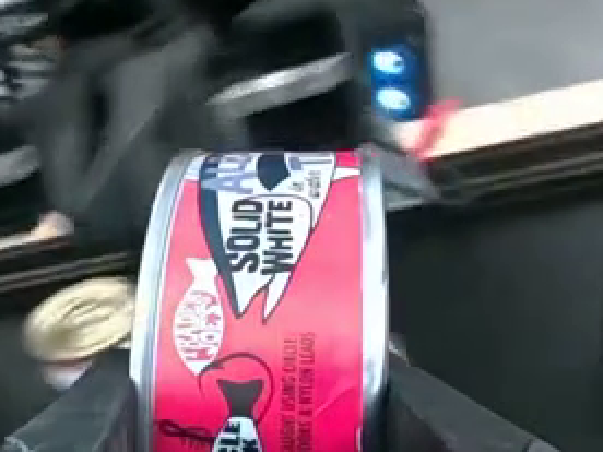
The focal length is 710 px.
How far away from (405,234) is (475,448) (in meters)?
0.52

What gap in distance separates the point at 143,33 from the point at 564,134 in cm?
45.2

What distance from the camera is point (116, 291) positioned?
20.37 inches

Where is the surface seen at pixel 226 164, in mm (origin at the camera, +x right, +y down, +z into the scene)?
(-12, -9, 111)

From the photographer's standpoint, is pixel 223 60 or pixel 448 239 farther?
pixel 448 239

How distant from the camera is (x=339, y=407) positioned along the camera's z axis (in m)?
0.09

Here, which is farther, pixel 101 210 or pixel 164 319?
pixel 101 210

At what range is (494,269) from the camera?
52.8 cm

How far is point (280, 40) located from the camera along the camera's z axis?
0.26 meters

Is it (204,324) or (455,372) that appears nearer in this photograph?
(204,324)

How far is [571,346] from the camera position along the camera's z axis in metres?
0.45

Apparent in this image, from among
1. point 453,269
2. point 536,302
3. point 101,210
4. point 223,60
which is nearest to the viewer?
point 101,210

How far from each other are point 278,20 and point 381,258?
177mm

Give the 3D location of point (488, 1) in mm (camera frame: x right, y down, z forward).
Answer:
(793, -973, 3296)

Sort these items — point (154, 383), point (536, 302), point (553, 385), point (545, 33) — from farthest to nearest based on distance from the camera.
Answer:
point (545, 33) > point (536, 302) > point (553, 385) > point (154, 383)

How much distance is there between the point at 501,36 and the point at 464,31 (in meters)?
0.17

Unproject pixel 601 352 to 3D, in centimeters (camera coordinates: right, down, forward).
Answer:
(17.4, 7.5, 44.2)

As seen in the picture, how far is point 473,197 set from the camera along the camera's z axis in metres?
0.59

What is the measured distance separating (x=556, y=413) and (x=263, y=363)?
0.36 metres

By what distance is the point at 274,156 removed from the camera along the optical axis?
4.54 inches

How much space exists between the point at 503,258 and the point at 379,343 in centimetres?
46.1

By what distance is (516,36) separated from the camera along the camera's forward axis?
112.62 inches

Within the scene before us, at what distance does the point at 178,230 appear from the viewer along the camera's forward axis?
10.0 centimetres
